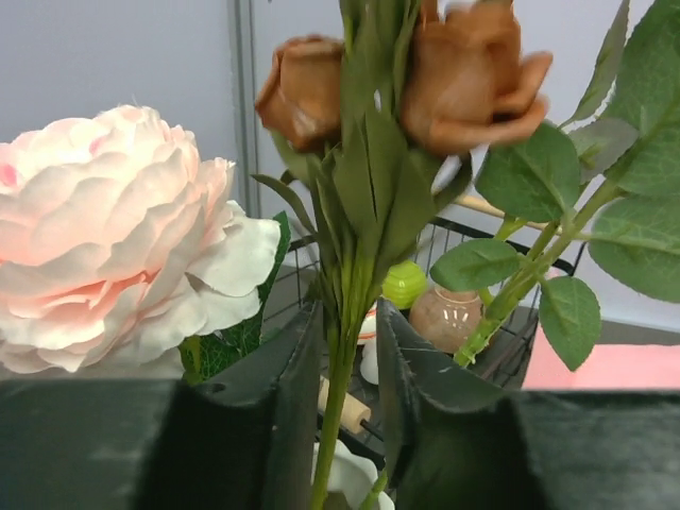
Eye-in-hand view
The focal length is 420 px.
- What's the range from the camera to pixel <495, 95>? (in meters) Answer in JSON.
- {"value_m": 0.103}
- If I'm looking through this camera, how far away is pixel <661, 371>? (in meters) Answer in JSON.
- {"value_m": 0.606}
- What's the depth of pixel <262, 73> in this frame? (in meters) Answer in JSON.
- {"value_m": 0.683}
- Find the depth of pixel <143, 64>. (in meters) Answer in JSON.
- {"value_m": 0.470}
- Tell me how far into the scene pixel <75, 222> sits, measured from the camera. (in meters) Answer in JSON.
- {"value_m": 0.080}
